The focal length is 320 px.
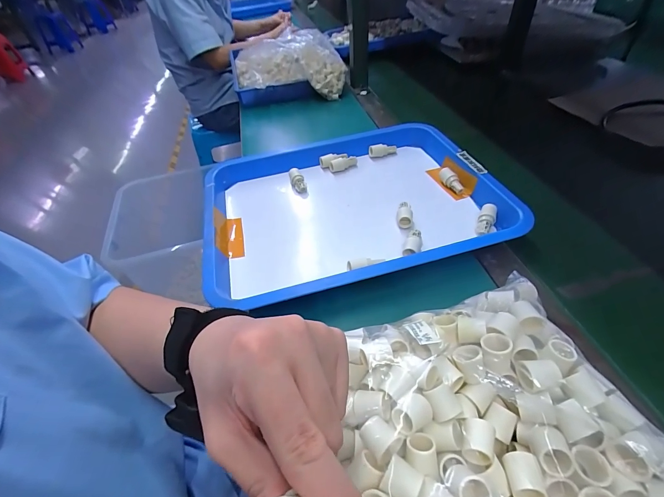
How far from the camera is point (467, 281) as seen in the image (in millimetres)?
415

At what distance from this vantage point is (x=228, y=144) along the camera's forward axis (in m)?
1.36

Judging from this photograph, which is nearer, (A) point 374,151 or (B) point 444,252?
(B) point 444,252

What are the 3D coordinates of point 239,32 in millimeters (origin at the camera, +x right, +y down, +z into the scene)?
(-406, -949, 1411)

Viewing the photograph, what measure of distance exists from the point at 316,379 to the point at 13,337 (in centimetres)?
19.6

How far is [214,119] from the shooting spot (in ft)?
4.46

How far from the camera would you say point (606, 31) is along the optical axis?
91.3cm

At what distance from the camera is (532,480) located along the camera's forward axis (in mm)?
207

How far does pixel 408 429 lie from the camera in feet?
0.75

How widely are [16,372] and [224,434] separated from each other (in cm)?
13.9

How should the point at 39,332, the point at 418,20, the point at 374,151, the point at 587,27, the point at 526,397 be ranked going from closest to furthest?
the point at 39,332
the point at 526,397
the point at 374,151
the point at 587,27
the point at 418,20

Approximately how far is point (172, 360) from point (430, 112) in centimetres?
84.3

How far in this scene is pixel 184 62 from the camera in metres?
1.25

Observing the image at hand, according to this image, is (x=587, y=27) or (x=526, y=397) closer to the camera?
(x=526, y=397)

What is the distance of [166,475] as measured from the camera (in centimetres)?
26.2

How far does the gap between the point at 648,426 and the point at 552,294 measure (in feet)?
0.60

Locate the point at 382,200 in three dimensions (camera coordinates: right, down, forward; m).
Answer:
(0.098, -0.095, 0.627)

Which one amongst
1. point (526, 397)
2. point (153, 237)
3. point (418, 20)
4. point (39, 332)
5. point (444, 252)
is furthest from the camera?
point (153, 237)

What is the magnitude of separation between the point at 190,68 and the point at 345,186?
1003mm

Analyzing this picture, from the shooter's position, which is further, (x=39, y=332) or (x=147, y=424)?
(x=147, y=424)

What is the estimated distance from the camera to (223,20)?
1.43 metres

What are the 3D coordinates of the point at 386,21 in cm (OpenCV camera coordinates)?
(20.8, -86.8, 122.4)

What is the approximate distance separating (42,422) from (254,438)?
13.6cm
